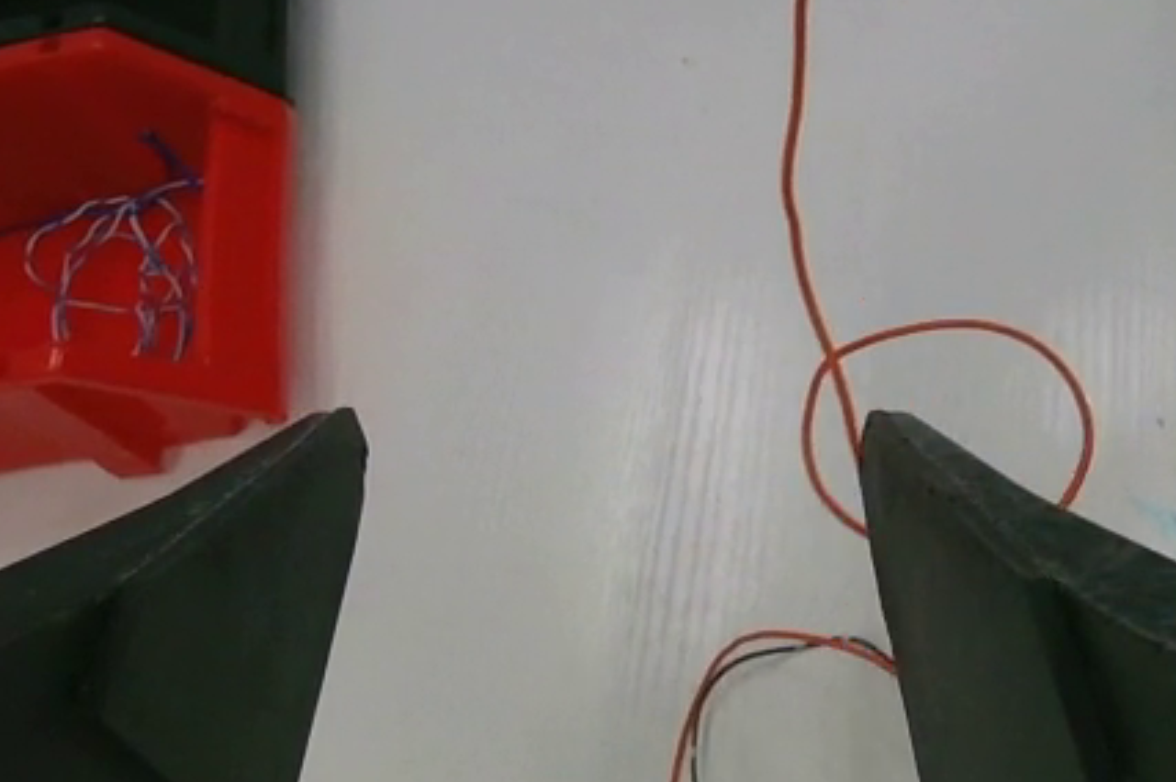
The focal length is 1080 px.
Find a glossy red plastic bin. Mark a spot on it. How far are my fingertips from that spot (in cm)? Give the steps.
Where the fingertips would meet: pixel (610, 430), depth: about 14.9 cm
Glossy red plastic bin: pixel (53, 125), depth: about 35.2 cm
Forward = object depth - fingertip depth = 35.2 - 14.9 = 20.3 cm
Right of the fingertips: about -19.2 cm
Down from the fingertips: about -7.8 cm
Distance = sqrt(forward^2 + right^2 + down^2) = sqrt(20.3^2 + (-19.2)^2 + (-7.8)^2) = 29.0 cm
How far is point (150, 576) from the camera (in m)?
0.089
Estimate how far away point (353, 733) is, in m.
0.298
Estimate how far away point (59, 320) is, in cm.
36.9
